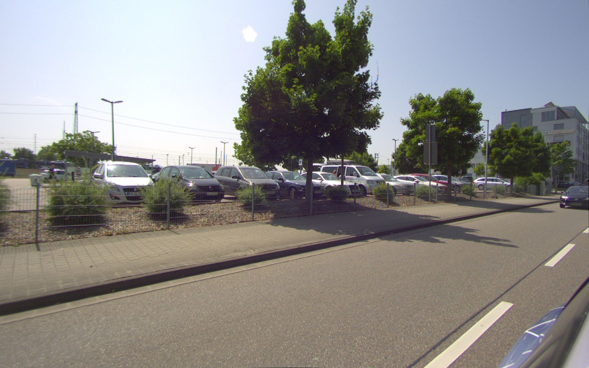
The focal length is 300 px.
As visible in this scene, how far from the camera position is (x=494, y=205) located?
16622 millimetres

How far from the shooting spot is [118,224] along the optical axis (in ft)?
24.4

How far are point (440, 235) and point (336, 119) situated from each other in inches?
185

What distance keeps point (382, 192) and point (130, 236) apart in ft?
39.1

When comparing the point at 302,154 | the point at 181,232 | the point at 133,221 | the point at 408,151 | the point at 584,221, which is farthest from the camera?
the point at 408,151

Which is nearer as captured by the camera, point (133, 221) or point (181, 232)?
point (181, 232)

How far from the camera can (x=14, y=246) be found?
5552 mm

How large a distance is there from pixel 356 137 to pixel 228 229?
279 inches

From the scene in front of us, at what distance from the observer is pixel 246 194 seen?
10573 mm

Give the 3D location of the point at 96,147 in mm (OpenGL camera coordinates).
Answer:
(-25022, 4169, -39298)

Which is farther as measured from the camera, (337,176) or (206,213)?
(337,176)

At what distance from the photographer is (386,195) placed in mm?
15356

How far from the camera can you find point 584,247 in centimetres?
706

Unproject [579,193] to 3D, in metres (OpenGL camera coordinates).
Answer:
(17.12, -0.72, -18.08)

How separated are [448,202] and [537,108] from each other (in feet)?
278

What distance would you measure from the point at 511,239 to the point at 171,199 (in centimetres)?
909

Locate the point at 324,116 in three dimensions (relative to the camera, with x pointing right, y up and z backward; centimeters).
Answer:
(120, 217, -1065)

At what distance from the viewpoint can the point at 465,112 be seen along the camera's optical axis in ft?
59.6

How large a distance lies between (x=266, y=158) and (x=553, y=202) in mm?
23046

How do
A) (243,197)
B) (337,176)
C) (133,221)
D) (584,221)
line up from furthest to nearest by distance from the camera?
(337,176) → (584,221) → (243,197) → (133,221)

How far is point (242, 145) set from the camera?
487 inches

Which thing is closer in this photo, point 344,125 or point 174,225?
point 174,225

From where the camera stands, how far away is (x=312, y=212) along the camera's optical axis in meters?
10.9
